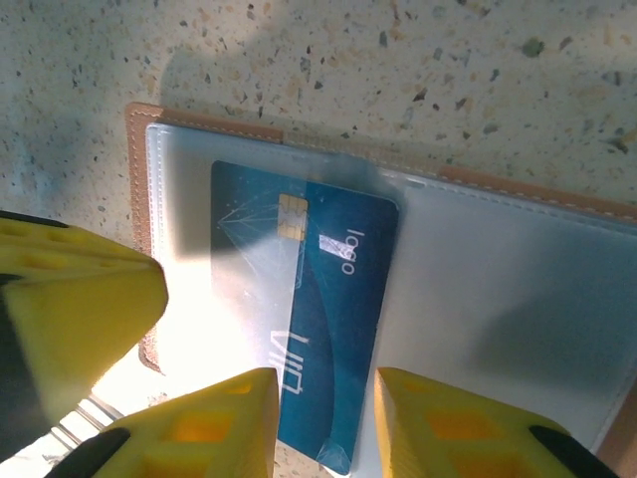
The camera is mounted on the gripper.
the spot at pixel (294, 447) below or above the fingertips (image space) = below
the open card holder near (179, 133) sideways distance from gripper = left: 4.5cm
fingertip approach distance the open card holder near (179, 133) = 5.5cm
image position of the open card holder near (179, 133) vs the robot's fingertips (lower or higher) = higher
